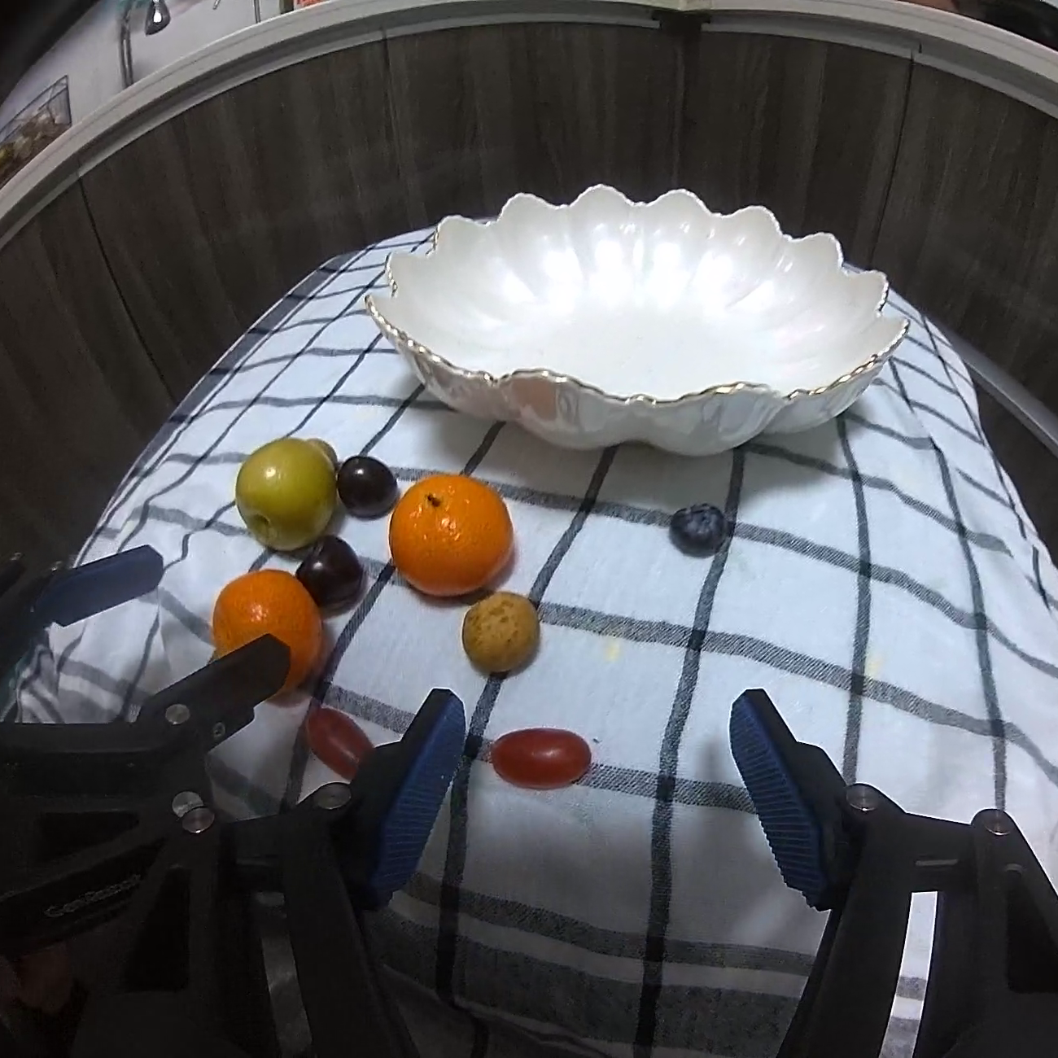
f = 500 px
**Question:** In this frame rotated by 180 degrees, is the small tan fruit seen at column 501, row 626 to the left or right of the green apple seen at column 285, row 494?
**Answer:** left

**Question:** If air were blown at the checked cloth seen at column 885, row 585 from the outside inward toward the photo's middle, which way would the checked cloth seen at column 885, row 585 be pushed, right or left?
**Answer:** left

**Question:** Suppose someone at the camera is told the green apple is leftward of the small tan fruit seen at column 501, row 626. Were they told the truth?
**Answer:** yes

